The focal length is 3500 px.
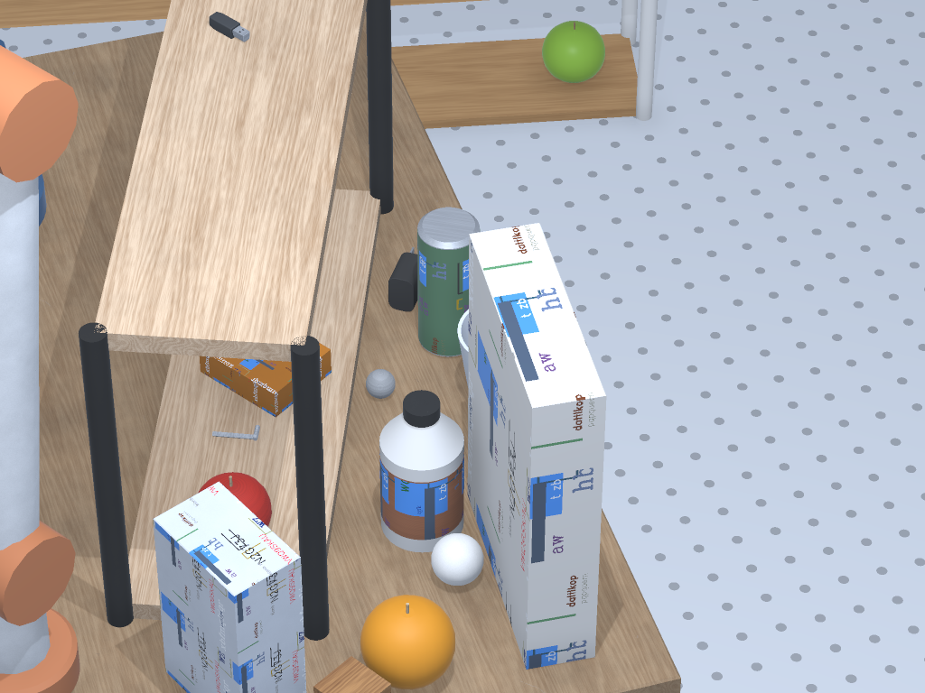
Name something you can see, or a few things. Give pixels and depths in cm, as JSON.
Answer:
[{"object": "bottle", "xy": [421, 475], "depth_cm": 281.1}, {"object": "plug", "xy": [404, 282], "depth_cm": 305.9}]

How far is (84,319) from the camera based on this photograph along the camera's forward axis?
10.088 ft

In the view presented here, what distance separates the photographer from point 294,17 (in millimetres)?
2875

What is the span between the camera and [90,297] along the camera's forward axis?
3096mm

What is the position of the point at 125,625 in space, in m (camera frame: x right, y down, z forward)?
(-0.271, 0.225, 2.814)

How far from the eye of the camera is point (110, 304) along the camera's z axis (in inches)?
103.32

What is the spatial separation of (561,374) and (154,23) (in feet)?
6.796

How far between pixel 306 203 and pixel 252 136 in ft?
0.301

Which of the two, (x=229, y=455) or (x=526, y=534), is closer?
(x=526, y=534)

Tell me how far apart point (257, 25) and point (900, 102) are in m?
1.750

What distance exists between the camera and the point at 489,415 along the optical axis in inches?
108.68

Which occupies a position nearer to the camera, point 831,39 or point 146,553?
point 146,553

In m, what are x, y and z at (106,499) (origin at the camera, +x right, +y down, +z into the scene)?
(-0.276, 0.119, 2.711)

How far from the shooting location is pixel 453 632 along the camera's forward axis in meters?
2.749

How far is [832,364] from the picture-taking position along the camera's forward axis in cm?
411.0

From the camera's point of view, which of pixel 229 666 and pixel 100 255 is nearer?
pixel 229 666

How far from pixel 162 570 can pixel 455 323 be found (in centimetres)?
43.6

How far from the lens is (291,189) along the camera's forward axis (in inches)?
107.09
